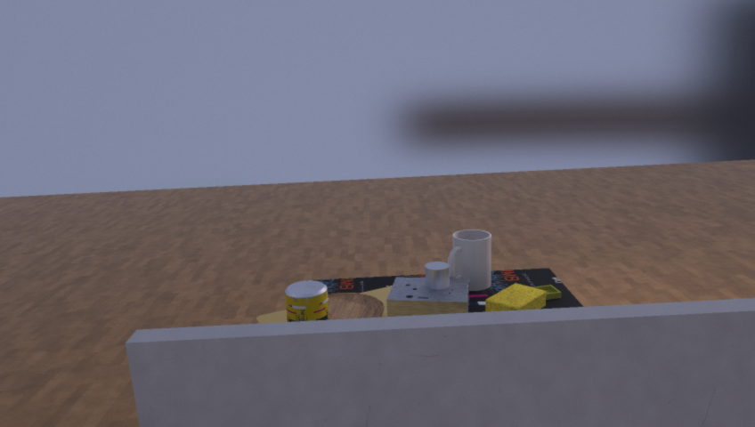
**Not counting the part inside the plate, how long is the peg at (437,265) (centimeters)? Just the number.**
3.8

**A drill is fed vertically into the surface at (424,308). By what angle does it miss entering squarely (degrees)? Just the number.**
90

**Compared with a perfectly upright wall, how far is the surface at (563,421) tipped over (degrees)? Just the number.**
0

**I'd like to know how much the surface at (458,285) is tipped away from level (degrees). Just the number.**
0

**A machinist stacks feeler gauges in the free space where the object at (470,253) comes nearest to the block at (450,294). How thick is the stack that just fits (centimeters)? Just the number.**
2.3

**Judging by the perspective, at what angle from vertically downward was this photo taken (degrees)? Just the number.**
76

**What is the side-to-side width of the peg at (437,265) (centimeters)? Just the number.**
4.6

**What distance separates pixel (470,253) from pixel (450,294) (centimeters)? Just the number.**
13.4

